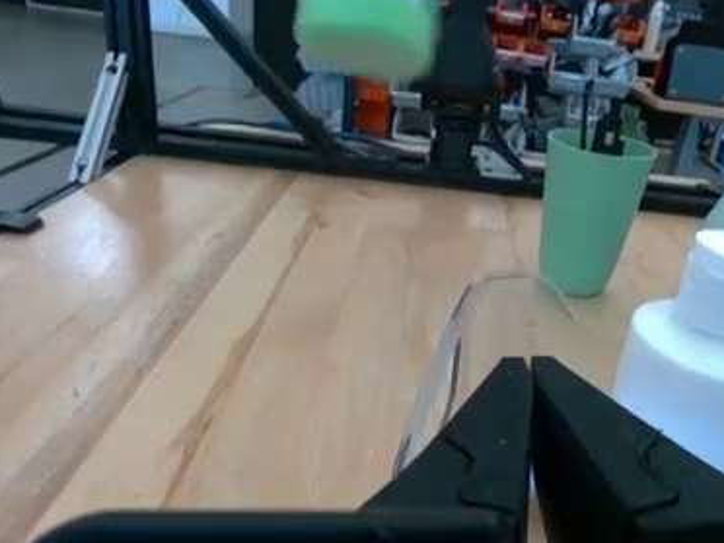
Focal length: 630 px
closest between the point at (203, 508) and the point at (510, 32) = the point at (203, 508)
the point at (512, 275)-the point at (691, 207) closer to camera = the point at (512, 275)
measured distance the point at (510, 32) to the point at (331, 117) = 33.9 inches
